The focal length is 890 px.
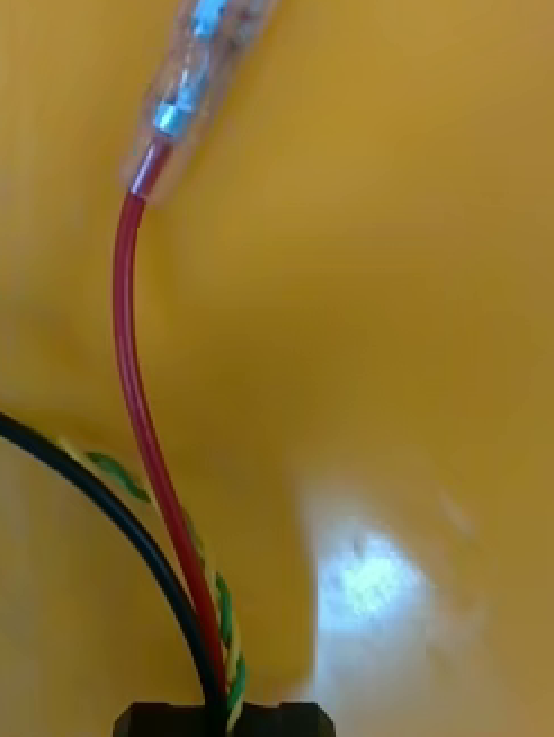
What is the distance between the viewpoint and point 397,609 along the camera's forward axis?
0.110m

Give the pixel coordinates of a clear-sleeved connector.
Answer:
(212, 41)

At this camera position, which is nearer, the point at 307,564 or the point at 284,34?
the point at 284,34

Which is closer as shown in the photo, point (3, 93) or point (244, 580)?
point (3, 93)

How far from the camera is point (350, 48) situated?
77 millimetres

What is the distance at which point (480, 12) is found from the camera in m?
0.077

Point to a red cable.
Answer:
[124,323]

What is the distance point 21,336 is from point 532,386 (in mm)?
53

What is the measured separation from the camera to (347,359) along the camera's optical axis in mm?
93

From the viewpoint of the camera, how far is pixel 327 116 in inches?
3.16

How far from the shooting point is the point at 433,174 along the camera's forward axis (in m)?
0.084

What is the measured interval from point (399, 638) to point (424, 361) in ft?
0.126

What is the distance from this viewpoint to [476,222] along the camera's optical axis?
0.283ft

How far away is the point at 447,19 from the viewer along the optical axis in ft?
0.252

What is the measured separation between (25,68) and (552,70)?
47mm

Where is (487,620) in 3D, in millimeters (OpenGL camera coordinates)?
(25, -30, -112)

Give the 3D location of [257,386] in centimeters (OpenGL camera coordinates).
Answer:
(-0.2, -0.2, -9.4)

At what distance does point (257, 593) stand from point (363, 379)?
0.102 feet
